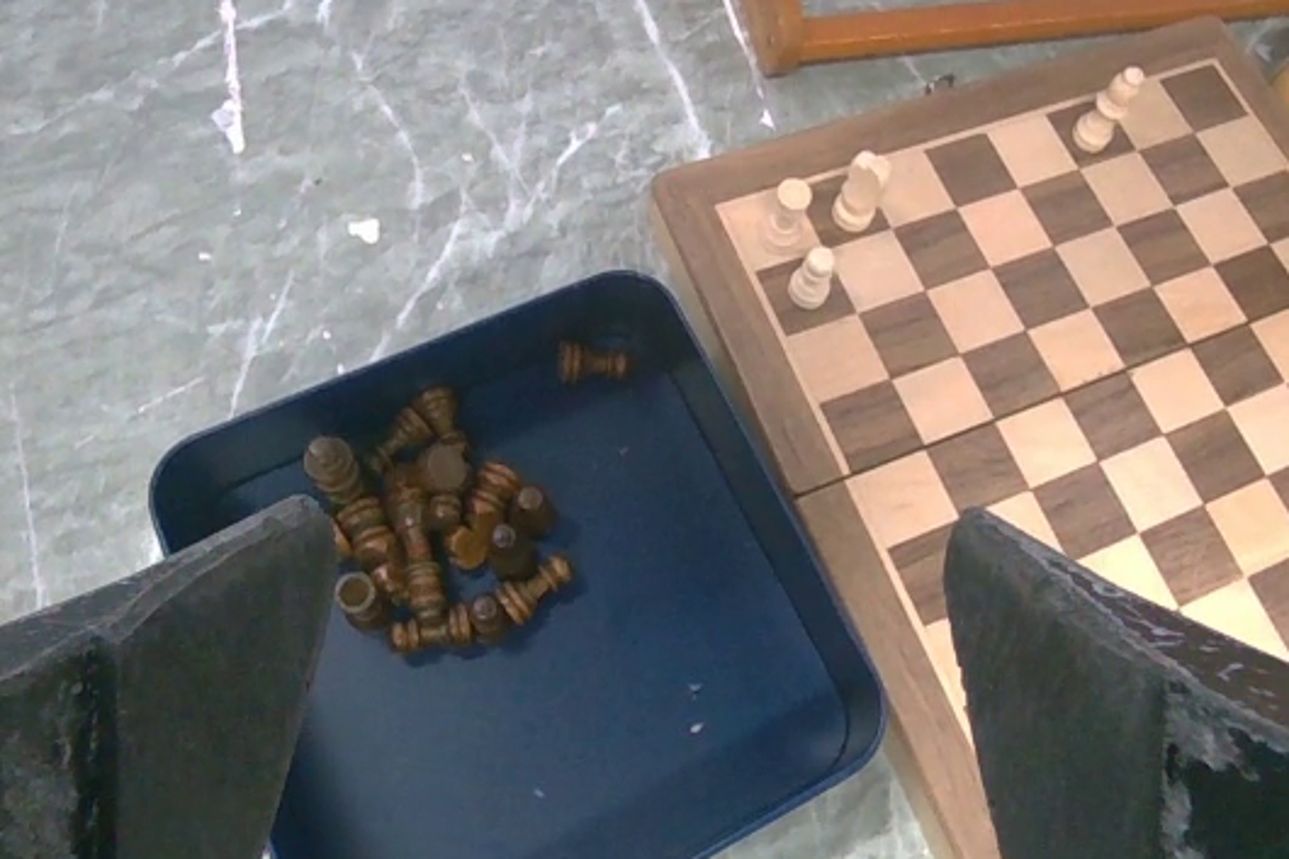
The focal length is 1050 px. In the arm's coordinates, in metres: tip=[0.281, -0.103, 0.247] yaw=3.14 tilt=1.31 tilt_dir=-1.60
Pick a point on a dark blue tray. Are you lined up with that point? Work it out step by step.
Dark blue tray: pixel (519, 777)
Going straight down, the gripper lands at: (585, 725)
Gap right in the picture ≈ -0.022 m
Gap up in the picture ≈ -0.018 m
Picture right, in the arm's axes = (cos(yaw), sin(yaw)) = (cos(3.14), sin(3.14)) = (-1.000, 0.002)
Picture up, in the arm's axes = (-sin(yaw), cos(yaw)) = (-0.002, -1.000)
Move = gap right × picture right + gap up × picture up = -0.022 × (-1.000, 0.002) + (-0.018) × (-0.002, -1.000) = (0.022, 0.018) m
Target = tip + move = (0.281, -0.103) + (0.022, 0.018) = (0.303, -0.085) m
Length of the move = √(0.022² + 0.018²) = 0.028 m
Lined up (within 0.02 m)? 0.028 ≥ 0.02, so no
